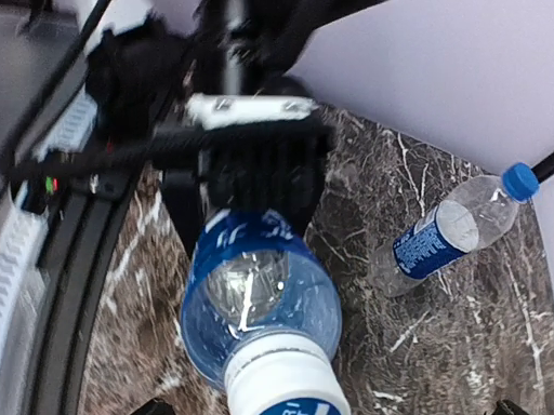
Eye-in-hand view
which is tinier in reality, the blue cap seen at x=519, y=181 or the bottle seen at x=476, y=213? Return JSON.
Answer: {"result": "blue cap"}
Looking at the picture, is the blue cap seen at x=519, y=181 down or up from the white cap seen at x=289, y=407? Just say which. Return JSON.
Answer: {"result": "up"}
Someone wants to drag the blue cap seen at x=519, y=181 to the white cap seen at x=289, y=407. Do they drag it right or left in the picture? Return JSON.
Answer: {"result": "left"}
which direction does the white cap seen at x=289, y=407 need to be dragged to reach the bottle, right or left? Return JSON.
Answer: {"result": "right"}
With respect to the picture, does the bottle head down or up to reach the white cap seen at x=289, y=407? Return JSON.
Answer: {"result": "down"}
